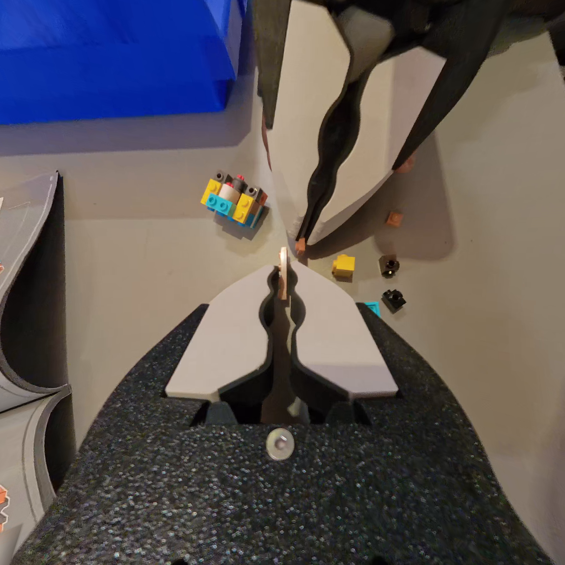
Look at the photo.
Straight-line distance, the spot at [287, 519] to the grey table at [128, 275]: 17 cm.
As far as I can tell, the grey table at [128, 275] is 16 cm from the camera.
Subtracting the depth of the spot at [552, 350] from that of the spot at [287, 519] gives -9 cm.
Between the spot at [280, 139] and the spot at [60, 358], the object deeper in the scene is the spot at [60, 358].
